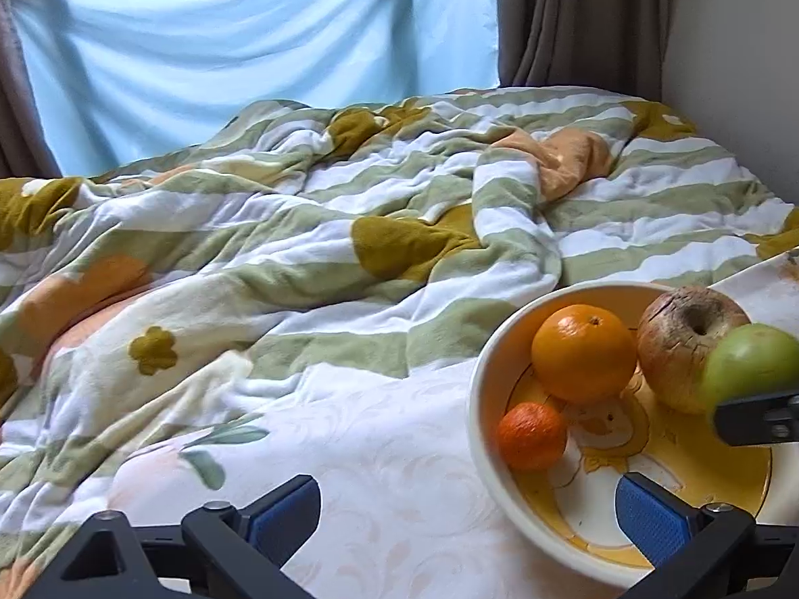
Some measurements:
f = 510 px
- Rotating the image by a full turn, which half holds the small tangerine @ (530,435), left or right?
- right
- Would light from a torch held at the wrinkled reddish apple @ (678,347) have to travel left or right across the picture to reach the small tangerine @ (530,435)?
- left
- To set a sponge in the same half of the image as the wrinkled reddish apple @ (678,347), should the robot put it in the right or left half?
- right
